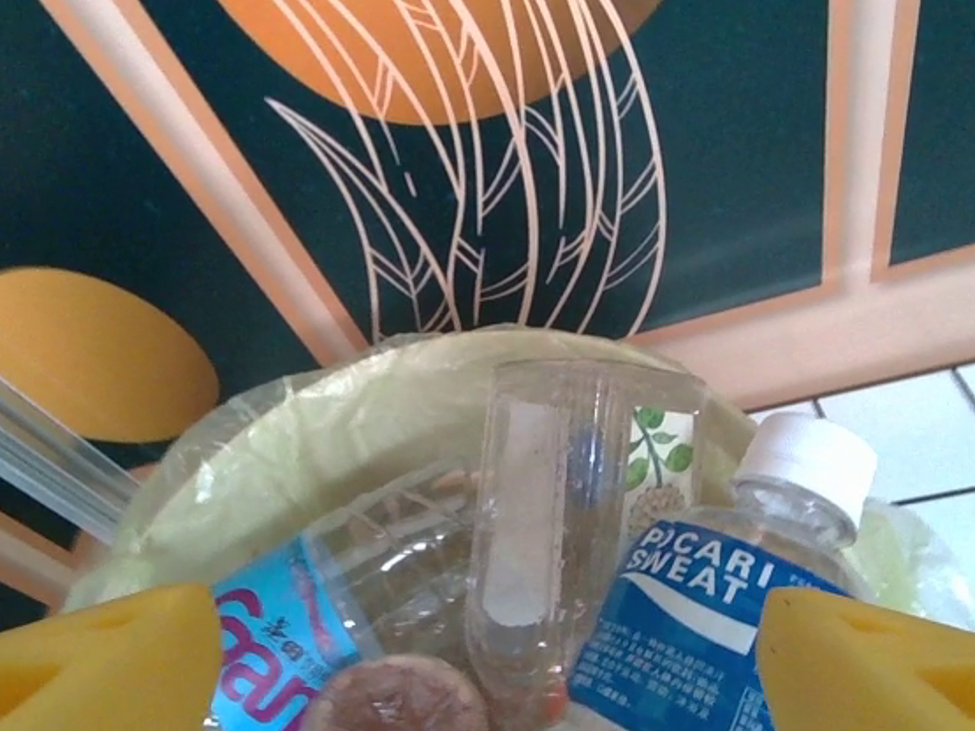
From the fingertips, the distance to the bottle at 366,583 comes to 0.162 metres.
